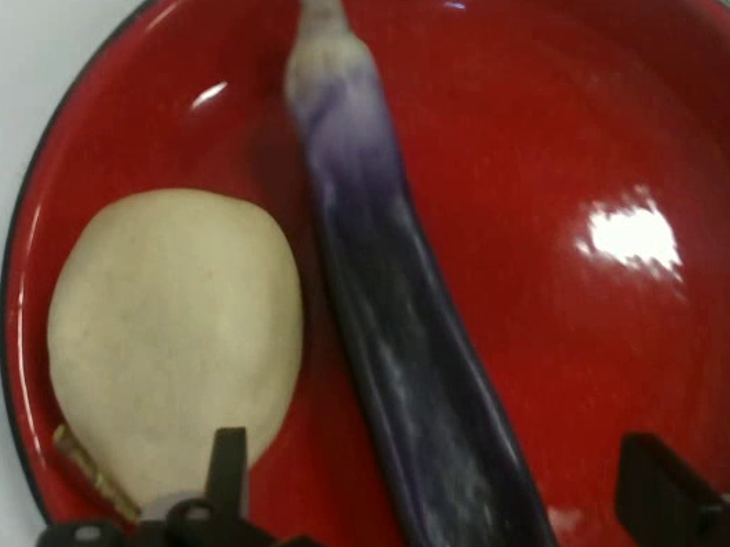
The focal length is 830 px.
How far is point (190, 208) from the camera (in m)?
0.223
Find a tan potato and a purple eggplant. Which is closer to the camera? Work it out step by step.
Tan potato: pixel (181, 338), depth ≈ 21.4 cm
Purple eggplant: pixel (400, 291), depth ≈ 24.6 cm
Compare the depths: 21.4 < 24.6
Answer: tan potato
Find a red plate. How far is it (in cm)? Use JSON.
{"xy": [592, 139], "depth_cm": 26.5}
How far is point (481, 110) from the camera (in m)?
0.270
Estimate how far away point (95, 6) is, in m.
0.293
